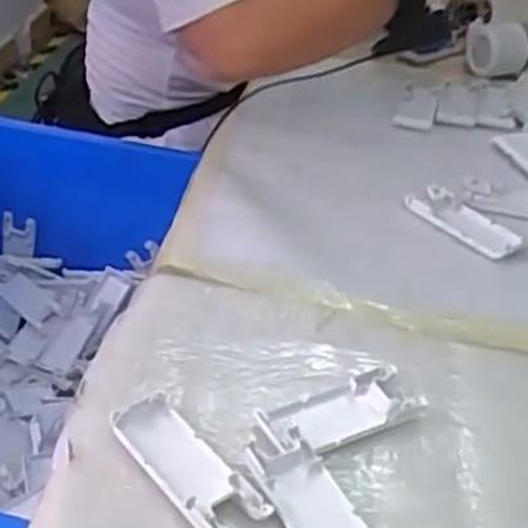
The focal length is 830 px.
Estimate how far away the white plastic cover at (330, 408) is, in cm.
50.8
